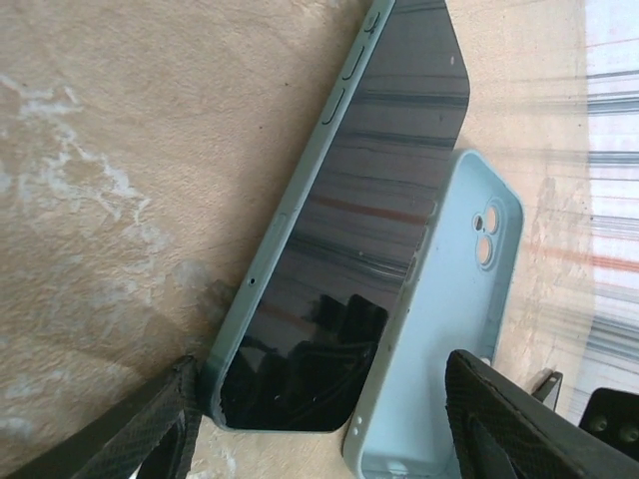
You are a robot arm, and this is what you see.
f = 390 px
> Depth of the spot at pixel (293, 52) from the viewer? Report lengths in centimetres.
10.4 centimetres.
> Would you say the phone located at (369, 200) lies more than 5 centimetres from where the camera is?
Yes.
> Determine the distance from the case located at (454, 329) to the spot at pixel (597, 370). Report lengths in centimetres.
83.8 centimetres.
> What's the camera depth reading for the spot at pixel (271, 153)? Report lengths in centimetres.
10.5 centimetres.
> what depth is the case located at (454, 329) at
Report lengths in centimetres.
20.1 centimetres.
> quick q: the spot at pixel (269, 199) under 6 centimetres from the cam?
No.
> Is the spot at pixel (102, 267) nearer to the camera than the spot at pixel (597, 370), or the other way round?
The spot at pixel (102, 267).
